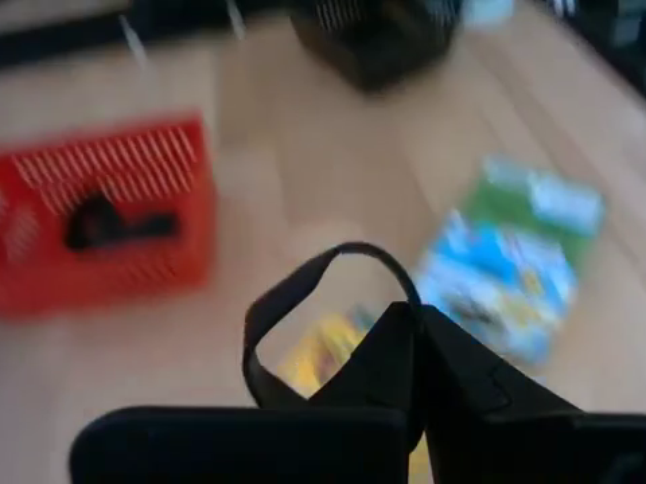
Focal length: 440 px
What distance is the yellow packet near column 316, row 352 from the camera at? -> 0.203 m
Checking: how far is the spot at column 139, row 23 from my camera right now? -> 0.466 m
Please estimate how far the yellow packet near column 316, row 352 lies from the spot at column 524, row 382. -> 0.147 m
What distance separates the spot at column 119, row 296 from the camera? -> 0.273 m
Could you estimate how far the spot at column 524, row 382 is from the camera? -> 0.064 m
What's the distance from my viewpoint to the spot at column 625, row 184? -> 0.265 m
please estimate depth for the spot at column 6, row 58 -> 0.472 m
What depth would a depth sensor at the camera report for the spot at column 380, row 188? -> 0.300 m
